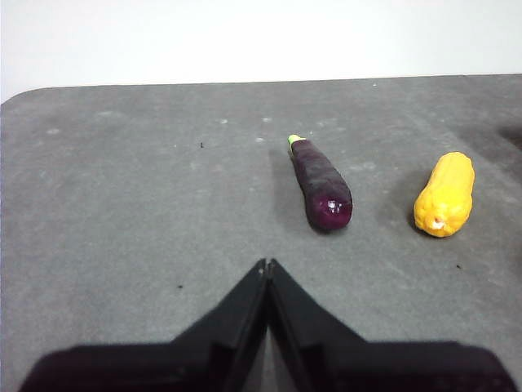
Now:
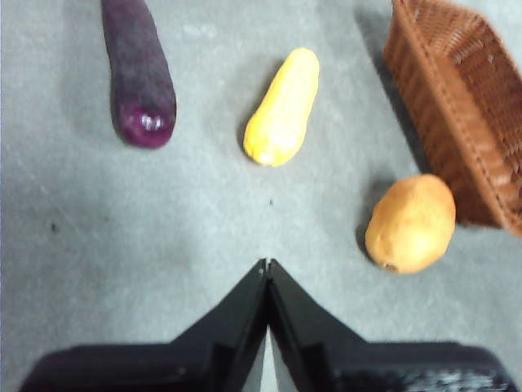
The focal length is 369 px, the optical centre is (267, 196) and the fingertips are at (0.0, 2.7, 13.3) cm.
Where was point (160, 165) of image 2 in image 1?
[347, 244]
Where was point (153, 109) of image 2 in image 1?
[335, 195]
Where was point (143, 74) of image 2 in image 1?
[325, 179]
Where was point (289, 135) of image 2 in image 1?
[454, 199]
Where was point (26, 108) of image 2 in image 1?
[255, 221]
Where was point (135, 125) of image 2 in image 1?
[324, 207]
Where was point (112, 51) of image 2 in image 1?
[303, 178]
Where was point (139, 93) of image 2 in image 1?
[323, 188]
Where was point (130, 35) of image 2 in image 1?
[313, 165]
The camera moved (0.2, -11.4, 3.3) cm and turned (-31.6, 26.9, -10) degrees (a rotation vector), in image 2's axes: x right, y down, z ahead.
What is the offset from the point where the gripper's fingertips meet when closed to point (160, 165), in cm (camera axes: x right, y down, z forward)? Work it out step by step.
In image 1: (347, 244)
Lens distortion: small
With the camera's turn undone = (347, 244) rotated by (31.6, -26.9, 10) degrees = (175, 24)
Shift in y = 24 − 165 = -141 px
Pixels from centre = 24 − 196 = -172 px
Depth = (focal length × move down − pixels from centre × move ahead) ÷ shift = (369 × (-11.4) − (-172) × 3.3) ÷ (-141) = (-4206.6 − (-567.6)) ÷ (-141) = -3639 ÷ (-141) = 25.8 cm
Right of the camera = (x − centre x) × depth ÷ focal length = (160 − 267) × 25.8 ÷ 369 = -7.5 cm
Down from the camera = (y − centre y) × depth ÷ focal length = (165 − 196) × 25.8 ÷ 369 = -2.2 cm
From the fingertips = (right, down, depth) − fingertips = (-7.5, -2.2, 25.8) − (0.0, 2.7, 13.3) = (-7.5, -4.9, 12.5) cm
If I closed now, would that point be between the fingertips? no
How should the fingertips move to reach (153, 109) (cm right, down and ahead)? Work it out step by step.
In image 1: (335, 195)
Lens distortion: small
With the camera's turn undone = (335, 195) rotated by (31.6, -26.9, 10) degrees = (171, -41)
Shift in y = -41 − 109 = -150 px
Pixels from centre = -41 − 196 = -237 px
Depth = (focal length × move down − pixels from centre × move ahead) ÷ shift = (369 × (-11.4) − (-237) × 3.3) ÷ (-150) = (-4206.6 − (-782.1)) ÷ (-150) = -3424.5 ÷ (-150) = 22.8 cm
Right of the camera = (x − centre x) × depth ÷ focal length = (153 − 267) × 22.8 ÷ 369 = -7.0 cm
Down from the camera = (y − centre y) × depth ÷ focal length = (109 − 196) × 22.8 ÷ 369 = -5.4 cm
From the fingertips = (right, down, depth) − fingertips = (-7.0, -5.4, 22.8) − (0.0, 2.7, 13.3) = (-7.0, -8.1, 9.5) cm
If I closed now, would that point be between the fingertips? no
